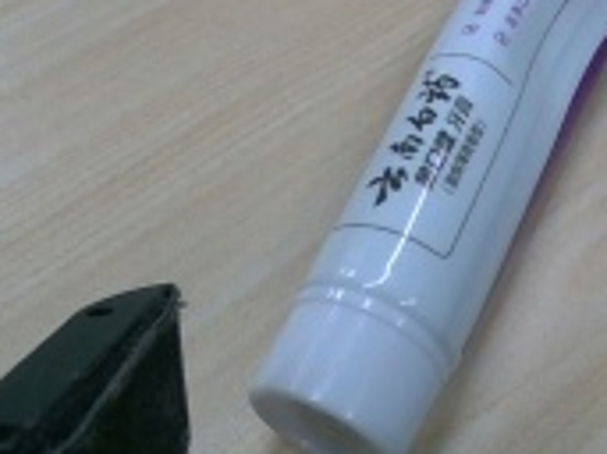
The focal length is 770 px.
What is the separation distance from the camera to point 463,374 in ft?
0.461

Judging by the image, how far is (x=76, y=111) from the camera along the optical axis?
183 mm

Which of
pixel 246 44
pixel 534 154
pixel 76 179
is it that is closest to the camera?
pixel 534 154

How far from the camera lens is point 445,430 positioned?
134 millimetres

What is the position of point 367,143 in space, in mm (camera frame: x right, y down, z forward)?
(15, -19, 174)

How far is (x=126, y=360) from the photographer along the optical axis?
80mm

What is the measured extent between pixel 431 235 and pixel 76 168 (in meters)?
0.085

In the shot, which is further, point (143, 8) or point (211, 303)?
point (143, 8)

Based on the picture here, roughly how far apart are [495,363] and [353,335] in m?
0.039

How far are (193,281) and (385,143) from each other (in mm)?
47

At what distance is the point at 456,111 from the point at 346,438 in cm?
6.2

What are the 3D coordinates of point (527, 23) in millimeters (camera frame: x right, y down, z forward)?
(46, -42, 155)

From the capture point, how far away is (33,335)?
150 millimetres

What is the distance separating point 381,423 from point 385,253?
0.089 ft

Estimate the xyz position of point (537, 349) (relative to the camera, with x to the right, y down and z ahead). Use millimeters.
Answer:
(45, 23, 143)

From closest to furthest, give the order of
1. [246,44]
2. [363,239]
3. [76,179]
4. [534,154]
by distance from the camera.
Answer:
[363,239], [534,154], [76,179], [246,44]

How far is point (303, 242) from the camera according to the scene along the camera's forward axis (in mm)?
160

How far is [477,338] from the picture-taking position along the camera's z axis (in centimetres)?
14.4

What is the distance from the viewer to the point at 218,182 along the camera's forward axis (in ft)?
0.557

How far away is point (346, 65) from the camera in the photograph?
0.189m

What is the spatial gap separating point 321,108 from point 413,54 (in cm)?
2.9

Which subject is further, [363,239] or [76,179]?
[76,179]

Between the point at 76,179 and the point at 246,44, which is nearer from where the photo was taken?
the point at 76,179
